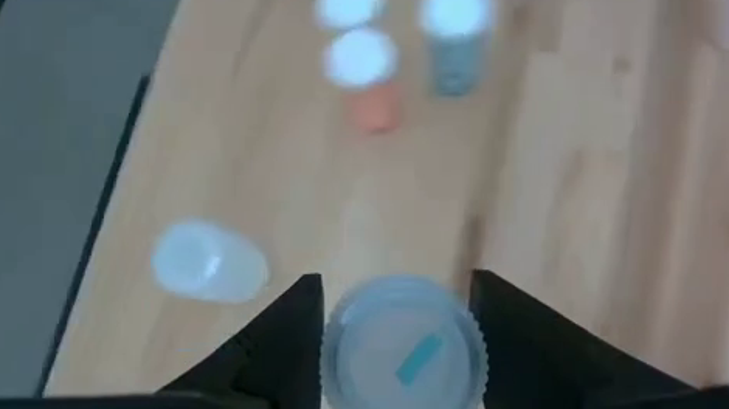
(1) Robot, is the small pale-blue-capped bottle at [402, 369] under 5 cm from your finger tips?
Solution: Yes.
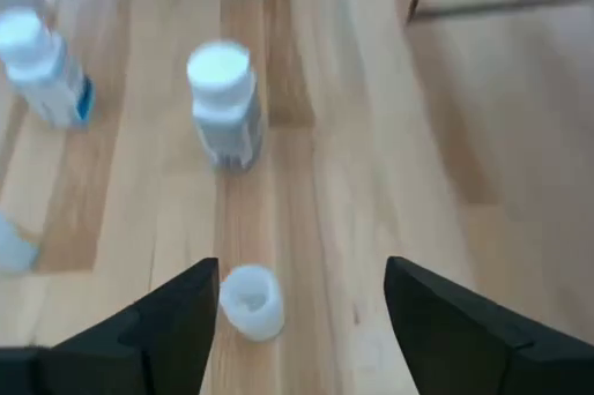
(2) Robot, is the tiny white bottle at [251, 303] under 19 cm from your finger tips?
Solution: Yes.
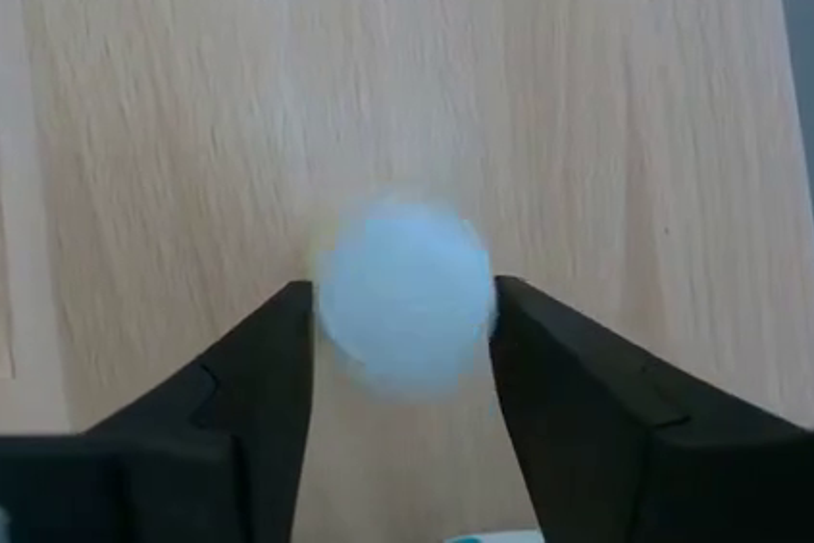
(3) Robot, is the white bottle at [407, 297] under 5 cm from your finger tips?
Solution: Yes.
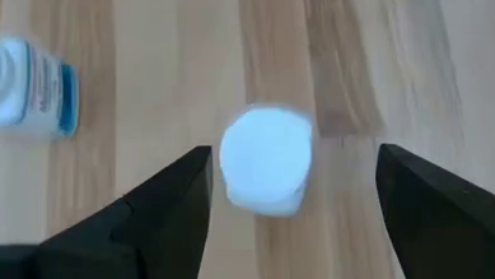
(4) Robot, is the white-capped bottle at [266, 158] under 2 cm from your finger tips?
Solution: No.
